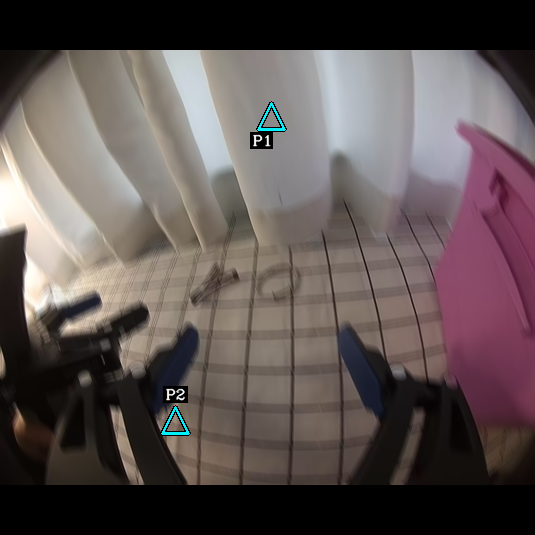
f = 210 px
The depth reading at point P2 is 175 millimeters.
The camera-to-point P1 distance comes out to 140 millimeters.
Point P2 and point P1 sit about 321 millimeters from each other.
